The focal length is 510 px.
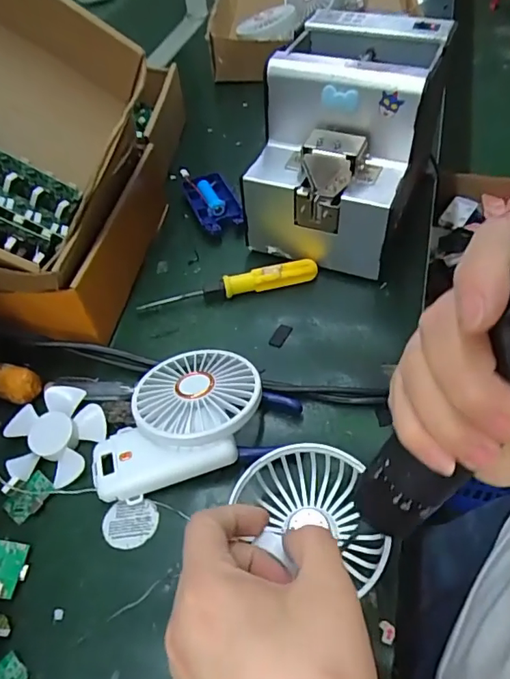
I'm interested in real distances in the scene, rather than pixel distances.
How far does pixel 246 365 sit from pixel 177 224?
21.3 cm

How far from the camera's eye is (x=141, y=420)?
0.331m

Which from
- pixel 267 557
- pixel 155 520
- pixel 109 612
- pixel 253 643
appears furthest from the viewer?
pixel 155 520

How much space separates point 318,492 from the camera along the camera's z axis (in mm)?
316

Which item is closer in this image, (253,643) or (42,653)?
(253,643)

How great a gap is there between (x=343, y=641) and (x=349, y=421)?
0.171m

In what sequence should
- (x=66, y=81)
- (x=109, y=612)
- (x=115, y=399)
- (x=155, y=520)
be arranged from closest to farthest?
(x=109, y=612), (x=155, y=520), (x=115, y=399), (x=66, y=81)

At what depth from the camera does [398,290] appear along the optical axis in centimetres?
43.4

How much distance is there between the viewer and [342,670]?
191mm

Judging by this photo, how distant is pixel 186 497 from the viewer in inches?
12.97

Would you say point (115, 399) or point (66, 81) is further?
point (66, 81)

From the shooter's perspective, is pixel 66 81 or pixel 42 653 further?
pixel 66 81

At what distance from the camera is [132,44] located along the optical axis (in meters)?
0.382

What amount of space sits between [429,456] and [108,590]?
0.679 ft

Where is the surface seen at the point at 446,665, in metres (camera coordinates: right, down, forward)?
(0.121, 0.207, 0.321)

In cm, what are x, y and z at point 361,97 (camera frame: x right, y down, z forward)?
(8.0, -18.1, 37.8)

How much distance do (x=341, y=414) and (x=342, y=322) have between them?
0.090 meters

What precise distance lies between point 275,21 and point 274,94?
361 mm

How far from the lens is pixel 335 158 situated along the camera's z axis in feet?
1.264

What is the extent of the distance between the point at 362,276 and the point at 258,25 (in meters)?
0.471

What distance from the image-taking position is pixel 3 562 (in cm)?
30.0

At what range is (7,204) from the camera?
0.355 meters

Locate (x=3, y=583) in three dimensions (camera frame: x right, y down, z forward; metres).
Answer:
(-0.145, 0.140, 0.292)
